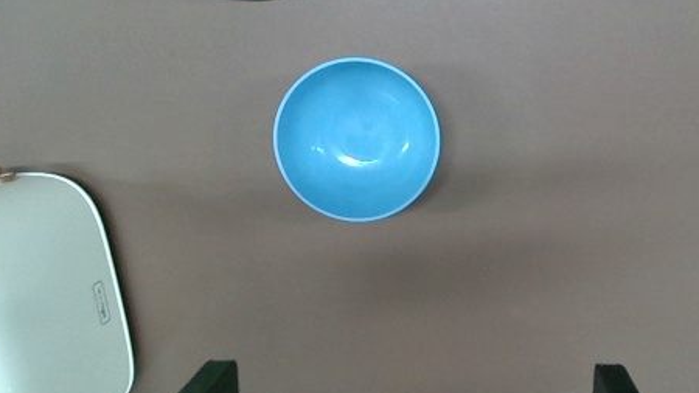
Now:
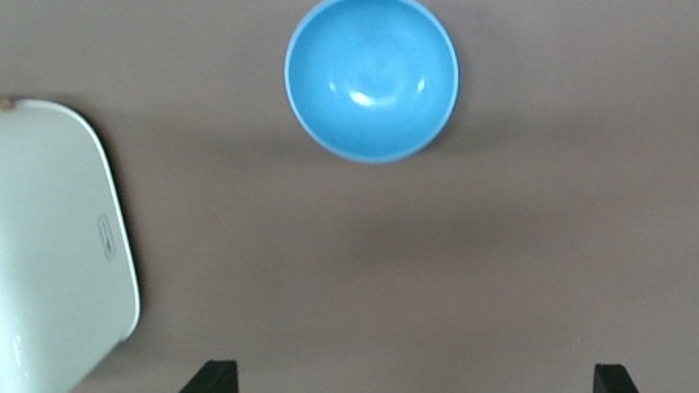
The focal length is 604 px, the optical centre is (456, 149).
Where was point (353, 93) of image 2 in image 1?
[340, 156]
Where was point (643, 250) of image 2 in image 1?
[632, 301]
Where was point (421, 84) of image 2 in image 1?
[406, 145]
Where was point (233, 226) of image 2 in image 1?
[227, 287]
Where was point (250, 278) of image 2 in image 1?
[244, 340]
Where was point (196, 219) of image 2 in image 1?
[190, 282]
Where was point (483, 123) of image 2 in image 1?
[468, 180]
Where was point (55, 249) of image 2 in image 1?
[49, 317]
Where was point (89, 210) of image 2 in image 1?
[84, 277]
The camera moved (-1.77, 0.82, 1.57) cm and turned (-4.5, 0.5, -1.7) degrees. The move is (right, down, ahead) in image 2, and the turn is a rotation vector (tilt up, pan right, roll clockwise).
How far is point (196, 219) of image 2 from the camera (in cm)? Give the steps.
Match in image 1: (190, 282)
Lens distortion: small
Without the rotation = (190, 282) rotated by (4.5, -0.5, 1.7) degrees = (184, 226)
Parallax in x = 184 - 196 = -12 px
Pixels from centre = 184 - 456 = -272 px
Depth = (focal length * move right - pixels from centre * move ahead) / parallax = (604 * (-1.77) - (-272) * 1.57) / (-12) = (-1069.08 - (-427.04)) / (-12) = -642.04 / (-12) = 53.5 cm
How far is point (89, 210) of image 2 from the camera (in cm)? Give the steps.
Match in image 1: (84, 277)
Lens distortion: small
Without the rotation = (84, 277) rotated by (4.5, -0.5, 1.7) degrees = (79, 218)
Parallax in x = 79 - 89 = -10 px
Pixels from centre = 79 - 456 = -377 px
Depth = (focal length * move right - pixels from centre * move ahead) / parallax = (604 * (-1.77) - (-377) * 1.57) / (-10) = (-1069.08 - (-591.89)) / (-10) = -477.19 / (-10) = 47.7 cm
